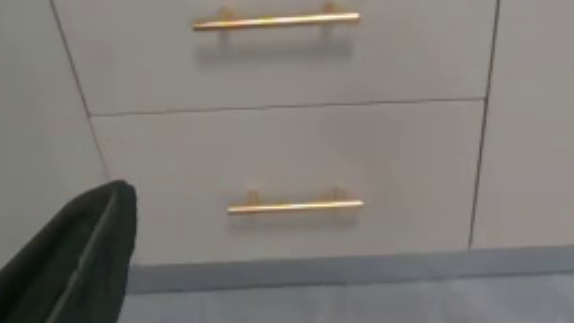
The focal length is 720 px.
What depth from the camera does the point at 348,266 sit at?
3.170 feet

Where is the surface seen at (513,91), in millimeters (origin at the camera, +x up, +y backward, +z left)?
(78, -784, -251)

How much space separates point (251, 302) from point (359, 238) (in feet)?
0.548

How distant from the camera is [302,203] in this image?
88.8 centimetres

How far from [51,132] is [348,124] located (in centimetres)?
32.6

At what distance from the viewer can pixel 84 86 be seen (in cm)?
78.0

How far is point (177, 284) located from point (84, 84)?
34.1 centimetres

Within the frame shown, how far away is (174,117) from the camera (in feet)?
2.645

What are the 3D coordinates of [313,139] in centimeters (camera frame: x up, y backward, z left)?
(2.4, -82.6, -3.1)

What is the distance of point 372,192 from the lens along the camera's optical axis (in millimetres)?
880

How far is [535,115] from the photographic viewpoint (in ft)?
2.646

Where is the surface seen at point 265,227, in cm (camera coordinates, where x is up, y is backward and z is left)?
(-8.5, -92.3, 2.7)

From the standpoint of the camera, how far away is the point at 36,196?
88.9 centimetres

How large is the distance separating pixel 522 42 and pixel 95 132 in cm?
47.2

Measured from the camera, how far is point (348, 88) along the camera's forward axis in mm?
780

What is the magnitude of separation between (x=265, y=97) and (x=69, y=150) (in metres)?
0.233

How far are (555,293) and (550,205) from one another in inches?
4.61

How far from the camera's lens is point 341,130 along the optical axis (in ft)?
2.686
